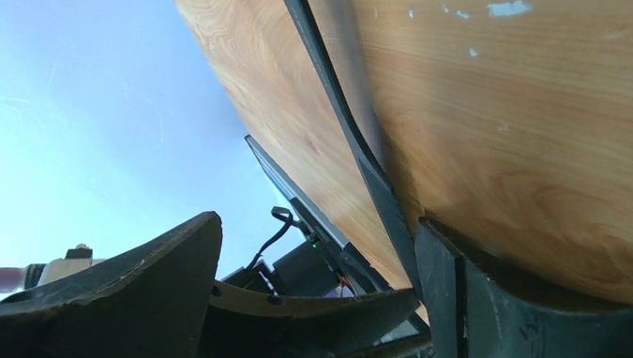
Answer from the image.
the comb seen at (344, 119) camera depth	5.6 inches
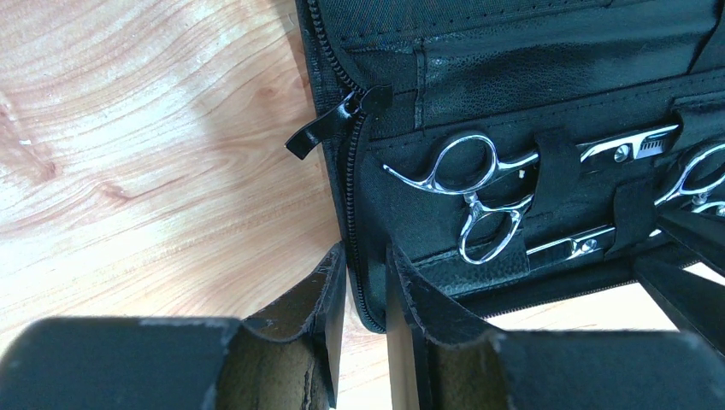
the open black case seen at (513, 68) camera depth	5.0 inches
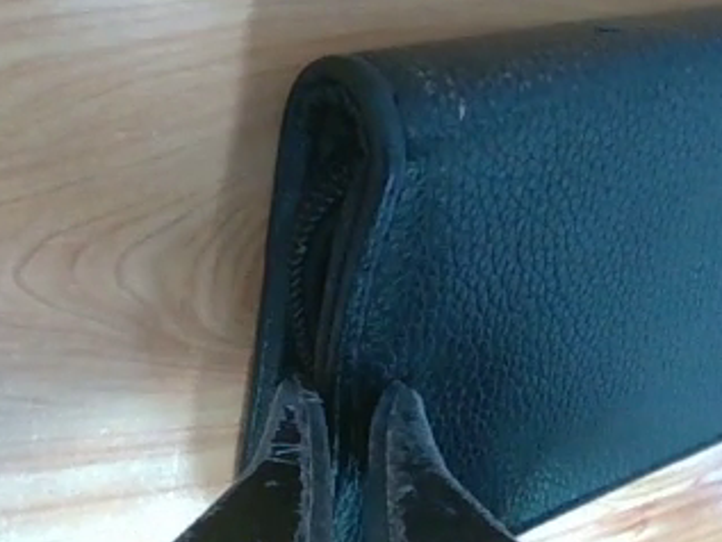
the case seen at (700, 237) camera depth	7.4 inches
